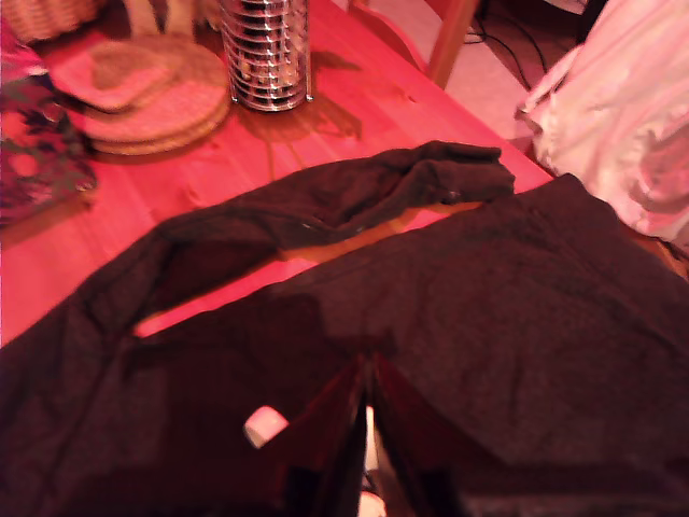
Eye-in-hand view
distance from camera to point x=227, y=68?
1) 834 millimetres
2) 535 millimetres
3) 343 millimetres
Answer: 2
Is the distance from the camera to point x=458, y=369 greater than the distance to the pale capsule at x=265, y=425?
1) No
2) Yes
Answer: 2
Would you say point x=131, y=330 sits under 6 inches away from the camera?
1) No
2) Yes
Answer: 1
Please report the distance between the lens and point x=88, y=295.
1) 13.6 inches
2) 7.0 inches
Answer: 1
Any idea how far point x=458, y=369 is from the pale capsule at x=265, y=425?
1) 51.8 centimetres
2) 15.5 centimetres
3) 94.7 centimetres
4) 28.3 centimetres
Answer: 2
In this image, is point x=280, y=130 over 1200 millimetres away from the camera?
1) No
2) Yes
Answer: 1
